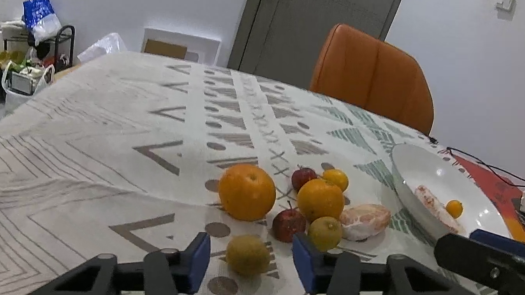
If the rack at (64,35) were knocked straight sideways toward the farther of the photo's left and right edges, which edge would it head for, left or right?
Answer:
right
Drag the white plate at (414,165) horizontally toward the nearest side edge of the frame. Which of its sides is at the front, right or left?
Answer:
right
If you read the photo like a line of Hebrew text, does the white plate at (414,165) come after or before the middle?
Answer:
before
